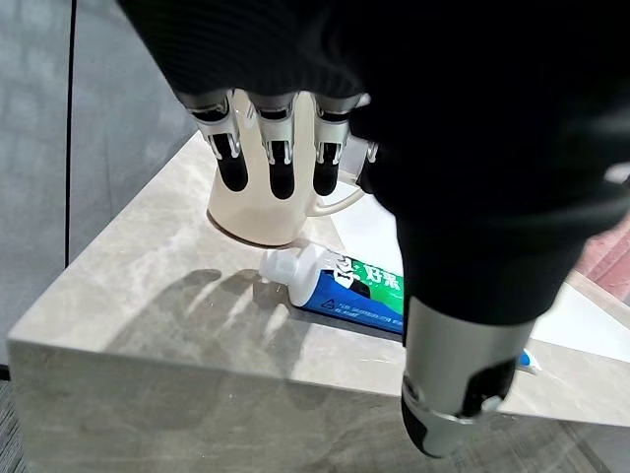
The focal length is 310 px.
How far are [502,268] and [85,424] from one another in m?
0.179

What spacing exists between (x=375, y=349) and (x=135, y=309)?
13.3 cm

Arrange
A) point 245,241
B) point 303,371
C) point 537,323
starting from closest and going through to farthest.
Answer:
point 303,371 → point 245,241 → point 537,323

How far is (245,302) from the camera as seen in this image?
181mm

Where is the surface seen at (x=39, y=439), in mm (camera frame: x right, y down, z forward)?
(-126, 84, 139)

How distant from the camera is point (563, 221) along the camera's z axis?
1.88 inches

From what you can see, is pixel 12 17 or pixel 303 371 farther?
pixel 12 17

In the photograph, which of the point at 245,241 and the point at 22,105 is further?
the point at 22,105

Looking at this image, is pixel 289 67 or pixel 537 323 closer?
pixel 289 67

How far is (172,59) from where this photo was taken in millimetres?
68

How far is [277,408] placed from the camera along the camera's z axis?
0.518 feet

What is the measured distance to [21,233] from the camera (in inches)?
22.26

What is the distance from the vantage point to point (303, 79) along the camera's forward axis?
67 mm

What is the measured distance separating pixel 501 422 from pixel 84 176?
2.194ft

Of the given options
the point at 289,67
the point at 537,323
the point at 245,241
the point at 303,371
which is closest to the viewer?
the point at 289,67

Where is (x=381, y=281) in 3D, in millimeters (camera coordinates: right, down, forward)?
(42, 19, 209)

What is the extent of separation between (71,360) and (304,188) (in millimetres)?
178

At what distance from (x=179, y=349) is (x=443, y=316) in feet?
0.395

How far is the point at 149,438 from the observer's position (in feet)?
0.499

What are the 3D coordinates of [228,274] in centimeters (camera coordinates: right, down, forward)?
(-5.7, 1.3, 19.5)

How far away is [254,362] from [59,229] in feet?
2.045

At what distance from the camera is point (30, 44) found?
0.437 meters

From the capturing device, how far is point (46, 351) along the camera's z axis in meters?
0.120
